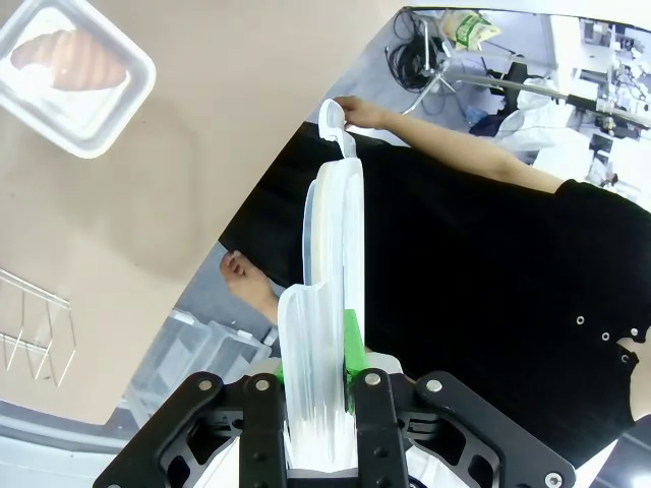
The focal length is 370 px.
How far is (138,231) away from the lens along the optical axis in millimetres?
465

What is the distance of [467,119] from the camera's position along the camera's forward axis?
2563 millimetres

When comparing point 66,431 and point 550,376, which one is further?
point 66,431

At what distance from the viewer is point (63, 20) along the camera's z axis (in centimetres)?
28.0

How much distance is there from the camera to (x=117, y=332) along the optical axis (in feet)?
1.614

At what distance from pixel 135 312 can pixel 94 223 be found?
15.7 cm

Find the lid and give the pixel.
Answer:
(328, 276)

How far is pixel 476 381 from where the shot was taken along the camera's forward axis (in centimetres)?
41.7

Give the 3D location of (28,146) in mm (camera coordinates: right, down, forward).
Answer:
(-346, -122, 318)

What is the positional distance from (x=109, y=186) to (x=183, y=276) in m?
0.187

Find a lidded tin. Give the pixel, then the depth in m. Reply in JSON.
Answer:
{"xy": [74, 69], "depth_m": 0.294}

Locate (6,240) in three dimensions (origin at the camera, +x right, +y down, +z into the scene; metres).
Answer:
(-0.393, -0.014, 0.332)

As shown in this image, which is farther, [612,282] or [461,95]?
[461,95]

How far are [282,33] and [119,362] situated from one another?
0.572 meters

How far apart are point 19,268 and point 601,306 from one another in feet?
2.374

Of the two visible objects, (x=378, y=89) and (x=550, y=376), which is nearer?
(x=550, y=376)

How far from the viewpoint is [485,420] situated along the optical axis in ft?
0.276

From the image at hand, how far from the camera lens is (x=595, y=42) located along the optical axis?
1.447 metres

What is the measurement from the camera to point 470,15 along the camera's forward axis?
1628mm
